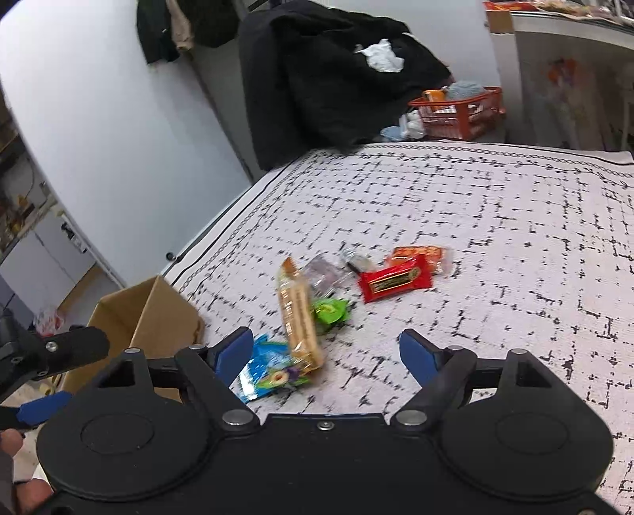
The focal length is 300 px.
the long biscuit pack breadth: 28 millimetres
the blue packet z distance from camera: 253 millimetres
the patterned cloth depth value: 286 millimetres
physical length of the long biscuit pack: 102 millimetres
